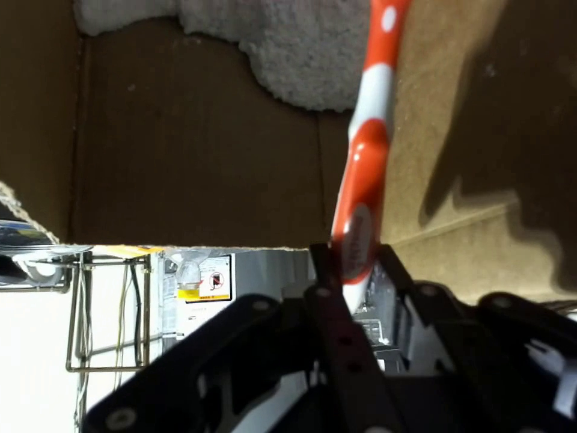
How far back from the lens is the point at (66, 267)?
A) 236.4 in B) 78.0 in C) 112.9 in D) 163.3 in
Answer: B
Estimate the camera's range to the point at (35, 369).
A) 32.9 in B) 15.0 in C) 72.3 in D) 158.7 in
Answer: C
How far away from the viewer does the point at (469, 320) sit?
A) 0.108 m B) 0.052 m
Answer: A
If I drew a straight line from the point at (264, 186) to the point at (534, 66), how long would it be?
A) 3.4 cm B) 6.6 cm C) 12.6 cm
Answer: C
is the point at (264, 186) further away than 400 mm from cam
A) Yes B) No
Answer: B
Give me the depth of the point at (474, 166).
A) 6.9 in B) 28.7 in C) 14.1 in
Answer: A
